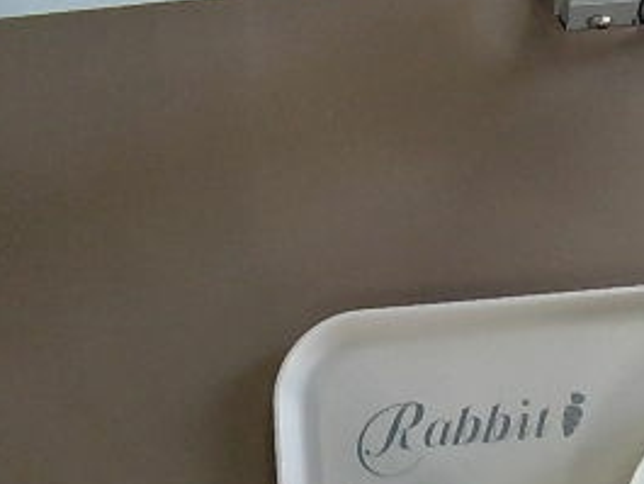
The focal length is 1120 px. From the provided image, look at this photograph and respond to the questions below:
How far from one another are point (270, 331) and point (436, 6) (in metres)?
0.15

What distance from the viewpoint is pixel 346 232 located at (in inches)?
17.53

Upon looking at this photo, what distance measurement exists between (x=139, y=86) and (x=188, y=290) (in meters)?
0.09

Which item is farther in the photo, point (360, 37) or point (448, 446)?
point (360, 37)

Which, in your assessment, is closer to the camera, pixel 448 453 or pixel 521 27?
pixel 448 453

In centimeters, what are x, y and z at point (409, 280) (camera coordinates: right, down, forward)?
(3.4, 1.5, 43.7)

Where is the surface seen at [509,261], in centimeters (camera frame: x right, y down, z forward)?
(7.3, 0.7, 43.3)

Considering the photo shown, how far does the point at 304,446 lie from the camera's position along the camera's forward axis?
1.385 ft

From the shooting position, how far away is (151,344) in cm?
44.5

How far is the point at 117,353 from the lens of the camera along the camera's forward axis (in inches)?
17.55

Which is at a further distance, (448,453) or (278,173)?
(278,173)

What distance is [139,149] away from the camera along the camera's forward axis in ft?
1.53

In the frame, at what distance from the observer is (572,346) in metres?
0.42

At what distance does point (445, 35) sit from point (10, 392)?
223 millimetres

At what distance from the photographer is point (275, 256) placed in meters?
0.45

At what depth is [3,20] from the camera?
487 millimetres

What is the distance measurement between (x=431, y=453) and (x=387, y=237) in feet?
0.28

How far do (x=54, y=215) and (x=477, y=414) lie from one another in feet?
0.61

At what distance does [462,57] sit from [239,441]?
17.6 cm

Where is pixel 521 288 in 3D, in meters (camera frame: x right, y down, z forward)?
(0.077, 0.018, 0.430)

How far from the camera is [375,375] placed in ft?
1.40
